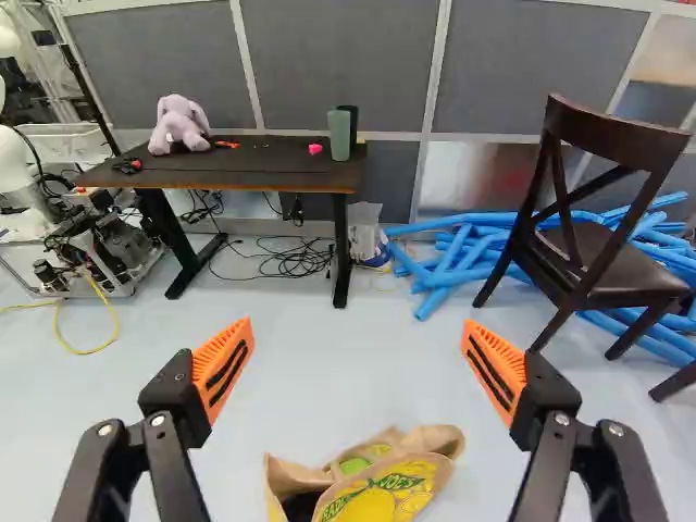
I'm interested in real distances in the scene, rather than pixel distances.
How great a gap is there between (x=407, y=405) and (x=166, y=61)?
1704 mm

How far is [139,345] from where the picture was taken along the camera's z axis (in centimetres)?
111.4

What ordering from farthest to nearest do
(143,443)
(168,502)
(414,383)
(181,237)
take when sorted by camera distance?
(181,237), (414,383), (143,443), (168,502)

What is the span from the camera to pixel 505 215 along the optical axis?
1.512 m

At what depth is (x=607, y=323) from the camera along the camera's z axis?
108.2 centimetres

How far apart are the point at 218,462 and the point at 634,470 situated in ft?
3.408

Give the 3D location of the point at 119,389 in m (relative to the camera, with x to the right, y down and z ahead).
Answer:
(-0.906, 0.449, 0.966)

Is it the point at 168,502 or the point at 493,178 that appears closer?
the point at 168,502

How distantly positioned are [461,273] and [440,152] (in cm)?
66.1

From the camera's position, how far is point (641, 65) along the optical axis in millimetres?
1080

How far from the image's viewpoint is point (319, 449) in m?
0.836

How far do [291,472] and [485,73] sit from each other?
5.263 ft

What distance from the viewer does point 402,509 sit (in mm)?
666

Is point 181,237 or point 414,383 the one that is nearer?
point 414,383

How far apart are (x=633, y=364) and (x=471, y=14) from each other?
1581 millimetres

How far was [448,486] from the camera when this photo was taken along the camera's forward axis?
2.500 ft

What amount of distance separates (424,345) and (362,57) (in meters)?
1.265

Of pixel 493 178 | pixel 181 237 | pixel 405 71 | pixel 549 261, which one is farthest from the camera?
pixel 493 178

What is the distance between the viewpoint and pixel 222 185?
869 millimetres

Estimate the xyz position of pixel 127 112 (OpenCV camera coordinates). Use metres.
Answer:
(-1.096, -0.758, 1.209)

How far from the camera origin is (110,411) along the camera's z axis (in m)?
0.907

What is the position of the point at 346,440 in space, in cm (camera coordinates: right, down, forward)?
(-3.8, 56.0, 85.6)

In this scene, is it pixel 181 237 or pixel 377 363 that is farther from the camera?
pixel 181 237
